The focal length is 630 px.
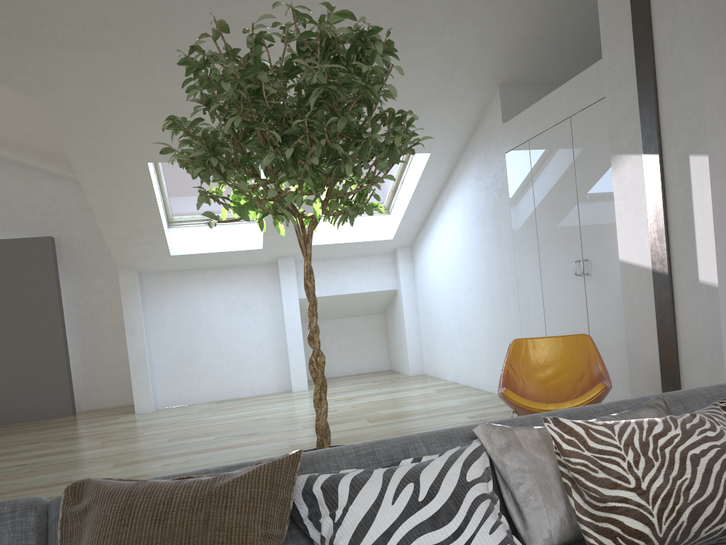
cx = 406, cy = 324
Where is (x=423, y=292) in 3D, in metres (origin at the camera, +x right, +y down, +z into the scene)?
(0.22, -0.42, 8.13)

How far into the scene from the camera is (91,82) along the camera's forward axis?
4.63 meters

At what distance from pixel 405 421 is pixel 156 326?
3.87 meters

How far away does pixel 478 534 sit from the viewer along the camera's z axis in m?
1.42

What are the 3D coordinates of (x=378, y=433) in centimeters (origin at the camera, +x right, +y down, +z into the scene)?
(-22, 87, 502)

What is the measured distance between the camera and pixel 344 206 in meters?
2.08

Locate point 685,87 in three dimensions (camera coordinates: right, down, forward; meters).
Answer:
(1.45, -1.23, 3.27)

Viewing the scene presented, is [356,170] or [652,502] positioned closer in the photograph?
[652,502]

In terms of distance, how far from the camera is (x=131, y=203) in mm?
6172

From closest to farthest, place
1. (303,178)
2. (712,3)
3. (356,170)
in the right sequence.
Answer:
(303,178), (356,170), (712,3)

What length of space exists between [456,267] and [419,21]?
2.85 m

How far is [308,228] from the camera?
206 centimetres

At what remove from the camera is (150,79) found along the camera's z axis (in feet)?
15.5

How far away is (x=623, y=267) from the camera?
393cm

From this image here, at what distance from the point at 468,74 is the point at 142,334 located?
478cm

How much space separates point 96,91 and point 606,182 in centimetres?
379

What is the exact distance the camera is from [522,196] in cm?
539

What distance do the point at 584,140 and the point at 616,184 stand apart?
0.68m

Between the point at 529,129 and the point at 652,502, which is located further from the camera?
the point at 529,129

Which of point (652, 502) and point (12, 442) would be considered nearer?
point (652, 502)

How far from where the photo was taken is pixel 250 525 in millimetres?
1372

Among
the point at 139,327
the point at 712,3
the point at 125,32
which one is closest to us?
the point at 712,3

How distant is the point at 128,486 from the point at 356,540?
0.54 metres
